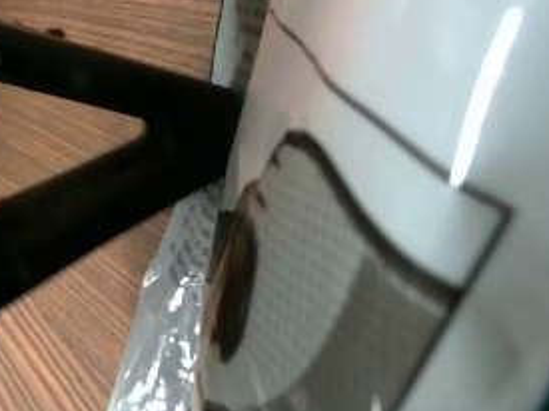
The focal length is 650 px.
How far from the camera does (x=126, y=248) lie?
0.183m

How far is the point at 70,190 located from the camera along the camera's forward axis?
120 mm

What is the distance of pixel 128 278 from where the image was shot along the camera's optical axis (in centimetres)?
18.2

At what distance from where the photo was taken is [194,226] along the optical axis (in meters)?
0.151

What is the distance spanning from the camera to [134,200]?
0.119 meters

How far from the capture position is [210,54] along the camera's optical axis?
15.5 centimetres

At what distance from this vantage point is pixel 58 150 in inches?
8.57

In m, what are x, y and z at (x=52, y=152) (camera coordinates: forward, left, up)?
(0.222, 0.077, 0.018)

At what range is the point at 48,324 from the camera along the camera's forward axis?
222 mm

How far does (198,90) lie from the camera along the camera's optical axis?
0.394 ft

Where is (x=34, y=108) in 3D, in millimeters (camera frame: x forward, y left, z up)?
(234, 88, 36)

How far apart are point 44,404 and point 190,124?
0.149 m

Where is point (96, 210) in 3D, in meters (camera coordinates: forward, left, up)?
(0.116, 0.032, -0.001)
